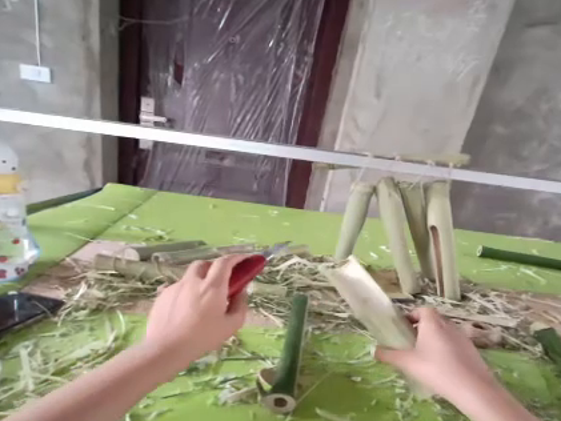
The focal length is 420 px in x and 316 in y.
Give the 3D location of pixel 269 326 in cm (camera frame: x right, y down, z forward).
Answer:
(-1.3, 18.9, 50.2)

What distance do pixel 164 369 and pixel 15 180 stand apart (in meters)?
0.42

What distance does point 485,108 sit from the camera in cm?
200.5

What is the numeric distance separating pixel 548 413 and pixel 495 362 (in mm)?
102

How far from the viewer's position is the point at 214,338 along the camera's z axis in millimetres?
328

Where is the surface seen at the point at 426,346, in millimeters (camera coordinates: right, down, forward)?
(122, 150, 328)

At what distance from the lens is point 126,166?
231.9 centimetres

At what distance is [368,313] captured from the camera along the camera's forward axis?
0.40 m

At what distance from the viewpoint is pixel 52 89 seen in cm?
196.9

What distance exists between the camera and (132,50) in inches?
80.89

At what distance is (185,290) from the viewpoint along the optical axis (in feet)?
1.15

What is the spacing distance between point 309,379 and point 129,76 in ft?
6.89

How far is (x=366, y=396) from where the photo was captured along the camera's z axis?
37.0cm

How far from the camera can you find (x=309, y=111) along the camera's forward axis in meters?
2.06

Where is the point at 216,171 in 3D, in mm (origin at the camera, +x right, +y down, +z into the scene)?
(-318, -256, 2247)
